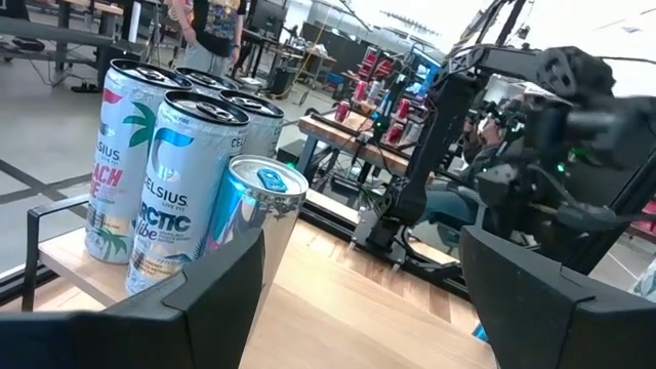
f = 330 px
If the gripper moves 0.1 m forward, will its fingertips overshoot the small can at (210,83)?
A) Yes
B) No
B) No
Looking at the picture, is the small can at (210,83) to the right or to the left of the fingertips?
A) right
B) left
B) left
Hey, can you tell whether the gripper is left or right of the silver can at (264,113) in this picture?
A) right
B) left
A) right
